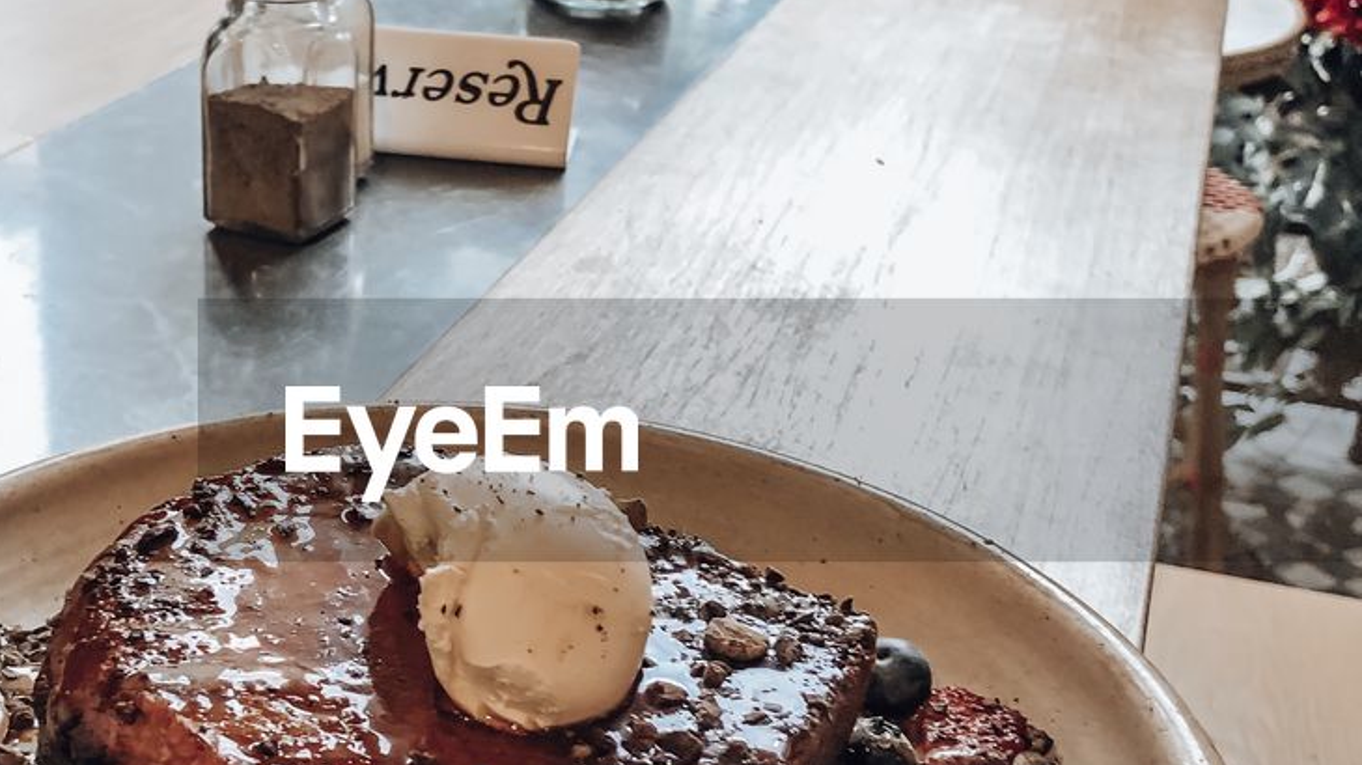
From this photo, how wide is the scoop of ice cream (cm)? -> 4.1 cm
